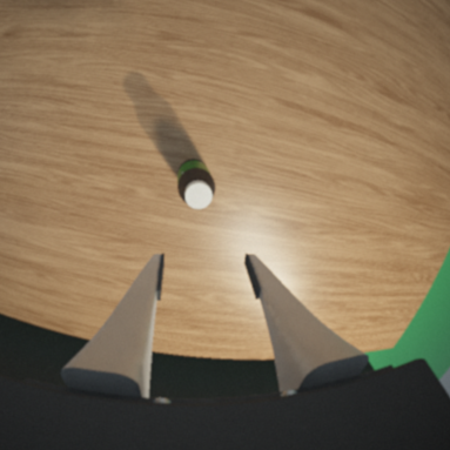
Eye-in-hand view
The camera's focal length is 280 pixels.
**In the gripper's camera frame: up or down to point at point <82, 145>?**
up

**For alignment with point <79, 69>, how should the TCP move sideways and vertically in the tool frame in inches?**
left by 6.6, then up by 5.2

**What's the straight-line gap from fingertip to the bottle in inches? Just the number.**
7.0

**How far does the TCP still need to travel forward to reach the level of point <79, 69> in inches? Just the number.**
11.2

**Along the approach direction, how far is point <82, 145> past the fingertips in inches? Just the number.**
10.9

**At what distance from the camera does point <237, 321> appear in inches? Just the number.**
20.1

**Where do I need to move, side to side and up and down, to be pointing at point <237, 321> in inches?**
right by 3.8, then down by 13.1

